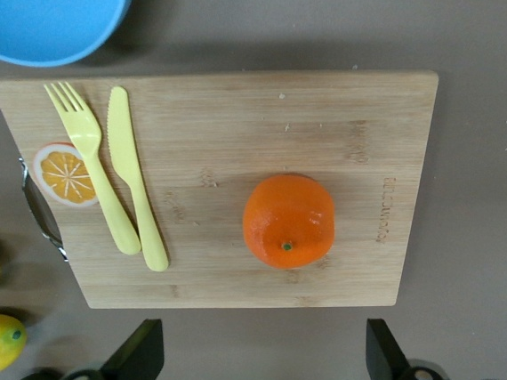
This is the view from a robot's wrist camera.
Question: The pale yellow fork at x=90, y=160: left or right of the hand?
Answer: left

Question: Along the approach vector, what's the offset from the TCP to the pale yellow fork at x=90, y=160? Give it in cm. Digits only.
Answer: 12

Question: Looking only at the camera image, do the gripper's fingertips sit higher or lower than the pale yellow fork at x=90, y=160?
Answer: lower

